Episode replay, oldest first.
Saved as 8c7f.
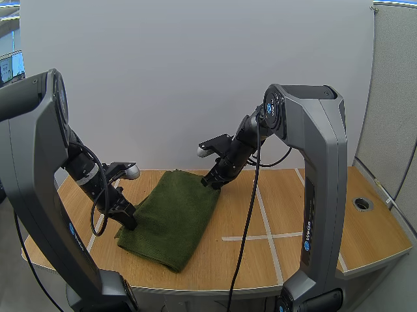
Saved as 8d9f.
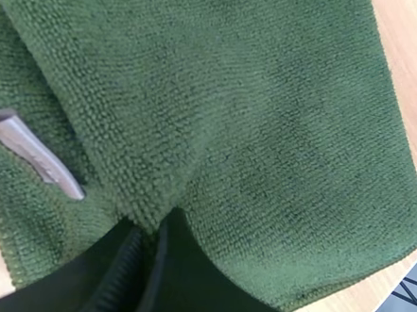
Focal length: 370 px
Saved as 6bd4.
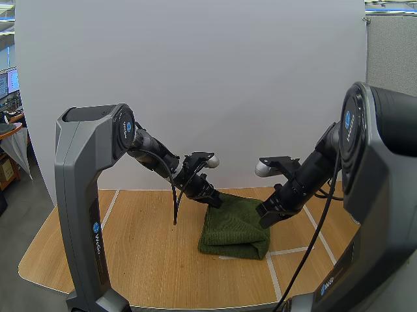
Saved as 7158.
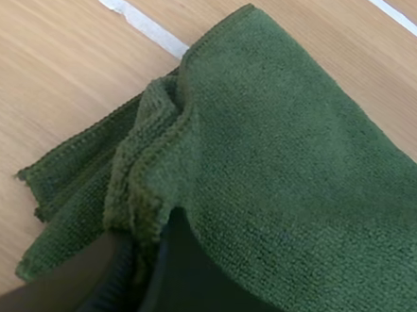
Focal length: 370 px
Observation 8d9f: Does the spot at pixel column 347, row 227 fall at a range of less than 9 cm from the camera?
no

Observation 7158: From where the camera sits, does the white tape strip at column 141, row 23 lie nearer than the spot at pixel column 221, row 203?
no

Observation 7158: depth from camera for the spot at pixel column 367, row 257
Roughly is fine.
about 18 cm

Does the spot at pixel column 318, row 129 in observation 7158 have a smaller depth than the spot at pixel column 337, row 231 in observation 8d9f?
no

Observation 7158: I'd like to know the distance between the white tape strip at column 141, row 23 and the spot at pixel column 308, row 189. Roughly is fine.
about 13 cm

